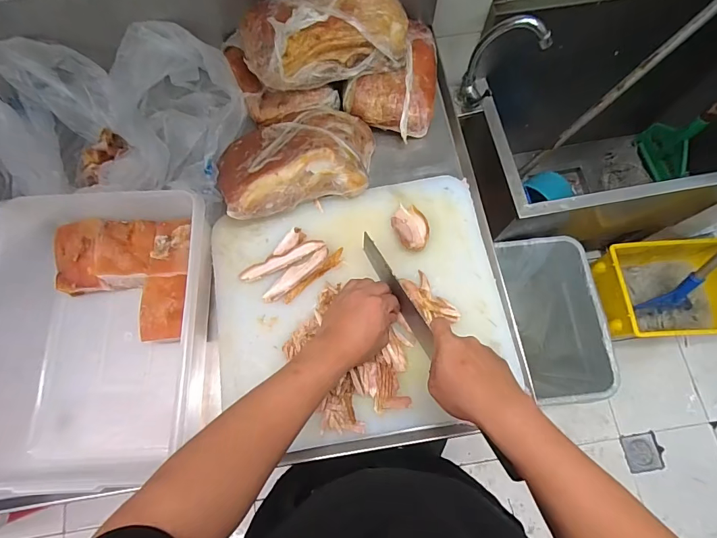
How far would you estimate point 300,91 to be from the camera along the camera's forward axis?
2.016 ft

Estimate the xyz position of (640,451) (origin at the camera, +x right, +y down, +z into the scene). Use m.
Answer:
(0.883, 0.572, 1.232)

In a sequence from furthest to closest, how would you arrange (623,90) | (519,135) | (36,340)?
1. (519,135)
2. (623,90)
3. (36,340)

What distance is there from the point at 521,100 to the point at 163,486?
1.086 metres

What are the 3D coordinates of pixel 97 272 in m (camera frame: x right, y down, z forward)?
(-0.355, 0.005, 0.535)

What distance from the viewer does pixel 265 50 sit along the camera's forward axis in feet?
1.830

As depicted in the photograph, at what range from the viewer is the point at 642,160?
108.6 centimetres

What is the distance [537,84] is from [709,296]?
0.842 m

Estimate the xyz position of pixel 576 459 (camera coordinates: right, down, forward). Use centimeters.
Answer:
(18.6, 16.2, 33.4)

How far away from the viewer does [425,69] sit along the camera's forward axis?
2.050ft

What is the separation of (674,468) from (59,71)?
179.9cm

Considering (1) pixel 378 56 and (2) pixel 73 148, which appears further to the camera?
(2) pixel 73 148

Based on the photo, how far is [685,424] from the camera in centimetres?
124.3

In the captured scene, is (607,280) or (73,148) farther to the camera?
(607,280)

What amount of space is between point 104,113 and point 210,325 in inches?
14.95

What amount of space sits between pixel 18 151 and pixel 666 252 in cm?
153.8

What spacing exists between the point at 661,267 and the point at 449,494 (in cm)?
129.6

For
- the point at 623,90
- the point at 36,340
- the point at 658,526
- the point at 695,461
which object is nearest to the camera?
the point at 658,526

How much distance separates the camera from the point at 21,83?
606mm

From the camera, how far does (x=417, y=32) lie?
0.649m

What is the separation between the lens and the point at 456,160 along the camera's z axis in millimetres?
633

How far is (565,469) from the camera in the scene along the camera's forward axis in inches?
12.99
